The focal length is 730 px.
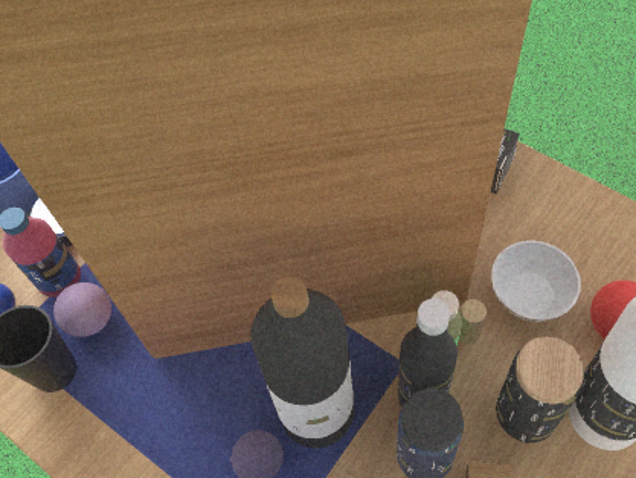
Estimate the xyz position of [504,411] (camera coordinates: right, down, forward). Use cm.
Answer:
(20.9, 19.3, 81.1)

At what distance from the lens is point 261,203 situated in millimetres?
675

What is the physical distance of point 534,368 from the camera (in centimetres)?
72.7

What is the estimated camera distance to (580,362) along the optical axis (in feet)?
2.381

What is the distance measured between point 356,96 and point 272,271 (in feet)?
0.896

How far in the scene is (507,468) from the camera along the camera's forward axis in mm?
780

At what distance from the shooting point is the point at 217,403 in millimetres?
893

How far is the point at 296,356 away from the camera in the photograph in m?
0.644

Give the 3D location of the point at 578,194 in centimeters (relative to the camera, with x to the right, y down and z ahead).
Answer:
(37.0, -6.2, 100.2)

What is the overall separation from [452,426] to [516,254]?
0.302m

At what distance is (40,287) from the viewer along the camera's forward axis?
96.4 cm

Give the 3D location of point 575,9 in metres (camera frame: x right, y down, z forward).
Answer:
(0.890, -0.788, 2.410)

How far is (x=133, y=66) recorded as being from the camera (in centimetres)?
51.0

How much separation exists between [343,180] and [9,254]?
460 mm

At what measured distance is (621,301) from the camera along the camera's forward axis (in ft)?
2.747

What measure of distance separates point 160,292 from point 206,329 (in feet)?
0.363
